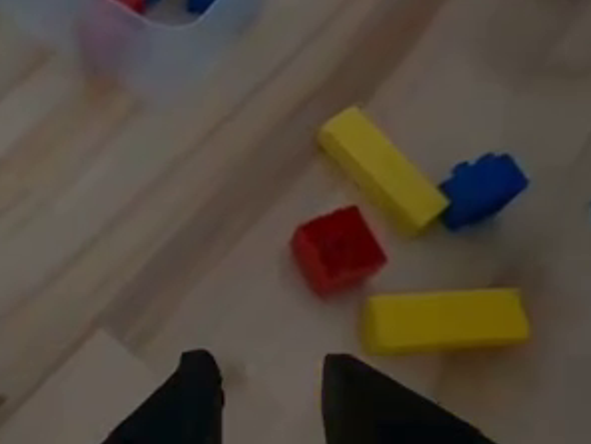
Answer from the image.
The table at (574, 329) vs the spot at (106, 387), which is nearer the lens?
A) the table at (574, 329) B) the spot at (106, 387)
B
The spot at (510, 111) vs the blue block at (484, 189), which is nearer the lens?
A) the blue block at (484, 189) B) the spot at (510, 111)
A
The spot at (214, 203) vs the spot at (404, 409), which is nearer the lens?
A) the spot at (404, 409) B) the spot at (214, 203)
A
How far do you reckon the spot at (448, 251) is from the spot at (260, 295)?
A) 10.3 cm B) 16.3 cm
A
Camera distance of the spot at (380, 283)?
A) 80.6 cm B) 32.4 cm C) 127.1 cm D) 51.1 cm
B
What distance separates the spot at (448, 251) from the camera?
A) 34.2 cm B) 24.4 cm C) 17.3 cm D) 48.1 cm
A
In three-dimensional space, how far apart are the table at (574, 329) and the spot at (106, 387)?
A) 41.4 cm B) 23.2 cm C) 13.0 cm
B
